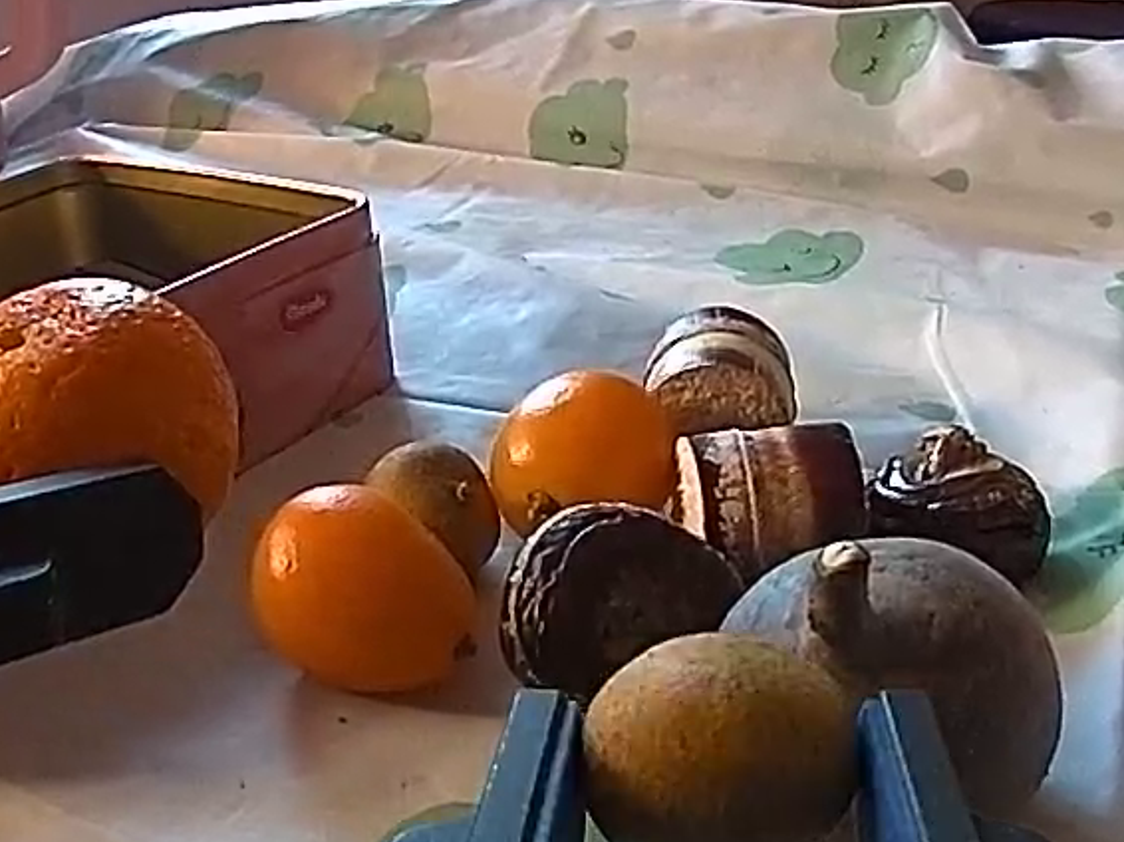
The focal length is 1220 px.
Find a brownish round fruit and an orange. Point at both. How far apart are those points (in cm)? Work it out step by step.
Brownish round fruit: at (721, 765), depth ~ 10.6 cm
Orange: at (82, 372), depth ~ 12.9 cm
Difference in the image plane ~ 8.2 cm
Depth difference = 12.9 - 10.6 = 2.3 cm
Total distance = sqrt(difference in the image plane**2 + depth difference**2) = sqrt(8.2**2 + 2.3**2) = 8.5 cm
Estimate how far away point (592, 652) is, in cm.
17.9
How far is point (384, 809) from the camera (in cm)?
17.2
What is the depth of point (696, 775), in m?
0.11
